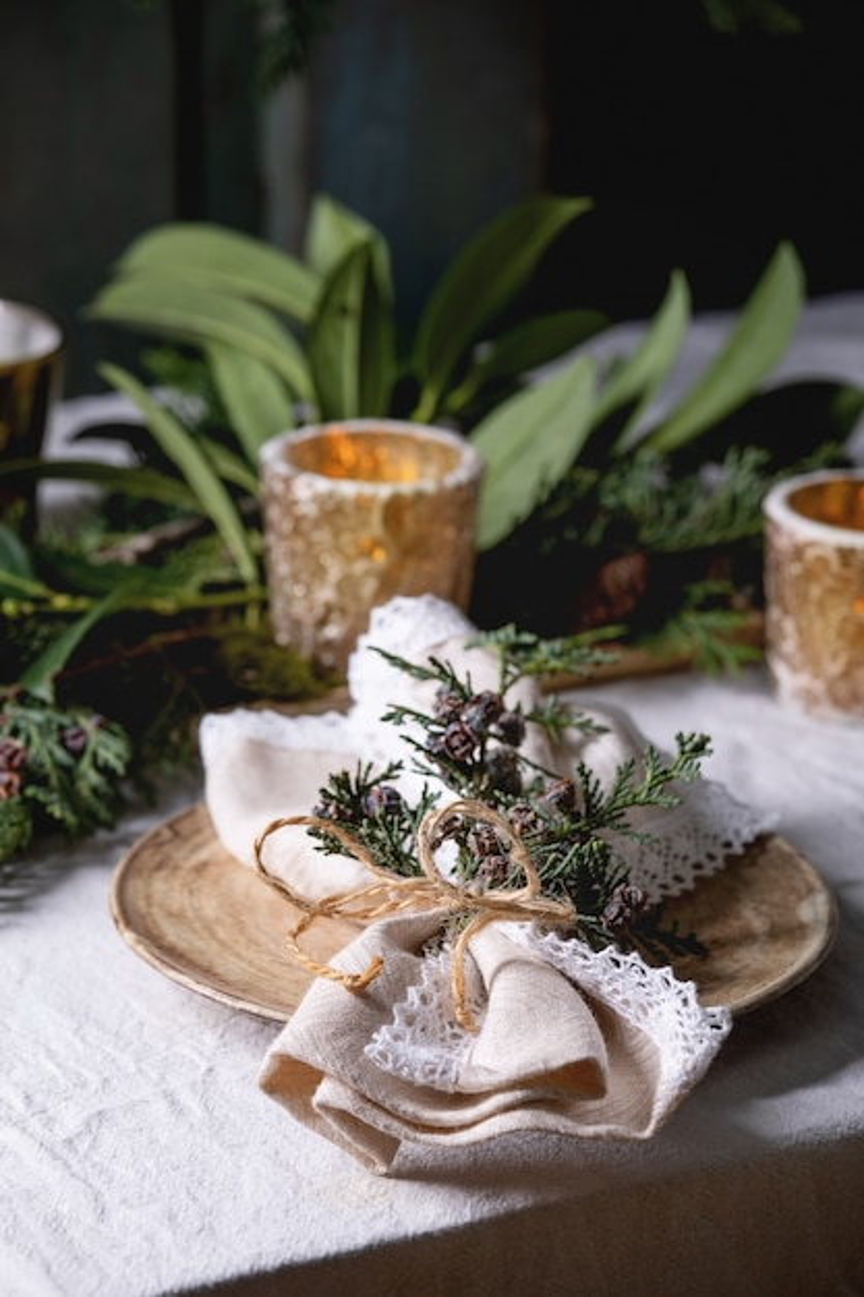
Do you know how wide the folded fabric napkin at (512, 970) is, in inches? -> 5.8 inches
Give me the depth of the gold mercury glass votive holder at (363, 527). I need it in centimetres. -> 100.0 centimetres
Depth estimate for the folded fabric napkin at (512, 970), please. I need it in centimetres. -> 74.6 centimetres
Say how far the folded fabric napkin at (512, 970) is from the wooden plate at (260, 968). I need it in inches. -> 3.5 inches
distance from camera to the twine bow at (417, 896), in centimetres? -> 77.6 centimetres
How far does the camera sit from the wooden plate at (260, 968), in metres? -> 0.799 metres
